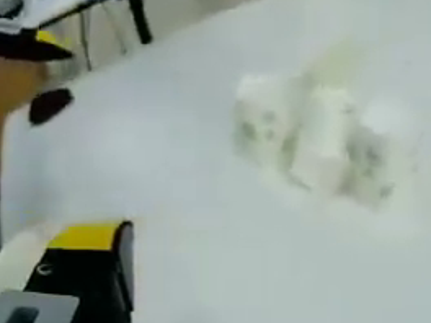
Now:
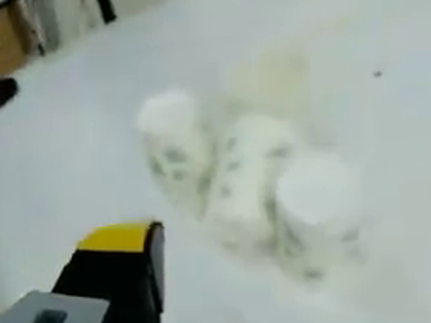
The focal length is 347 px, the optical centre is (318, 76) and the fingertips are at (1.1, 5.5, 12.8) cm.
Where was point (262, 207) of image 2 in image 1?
[343, 151]
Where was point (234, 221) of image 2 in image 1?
[321, 163]
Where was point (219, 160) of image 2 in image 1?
[303, 121]
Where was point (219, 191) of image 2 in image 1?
[307, 143]
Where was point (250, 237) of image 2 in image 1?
[331, 176]
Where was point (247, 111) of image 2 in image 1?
[318, 85]
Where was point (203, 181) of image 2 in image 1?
[287, 141]
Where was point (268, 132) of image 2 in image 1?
[338, 98]
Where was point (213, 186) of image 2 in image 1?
[299, 141]
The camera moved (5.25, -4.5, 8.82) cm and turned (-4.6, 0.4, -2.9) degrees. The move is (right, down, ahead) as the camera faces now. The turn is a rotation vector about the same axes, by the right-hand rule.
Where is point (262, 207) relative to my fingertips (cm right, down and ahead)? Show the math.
In image 1: (343, 151)
Lens distortion: too large to triangulate
Depth ~ 21.0 cm
Right of the camera ~ -3.6 cm
Down from the camera ~ 8.5 cm
Offset = (right, down, depth) - fingertips = (-3.6, 8.5, 21.0) - (1.1, 5.5, 12.8) = (-4.7, 3.0, 8.2) cm
If I closed now, would that point be between the fingertips? no
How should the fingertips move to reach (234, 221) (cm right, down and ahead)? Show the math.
In image 1: (321, 163)
Lens distortion: too large to triangulate
Depth ~ 20.7 cm
Right of the camera ~ -5.5 cm
Down from the camera ~ 9.4 cm
Offset = (right, down, depth) - fingertips = (-5.5, 9.4, 20.7) - (1.1, 5.5, 12.8) = (-6.6, 3.9, 7.9) cm
If I closed now, would that point be between the fingertips? no
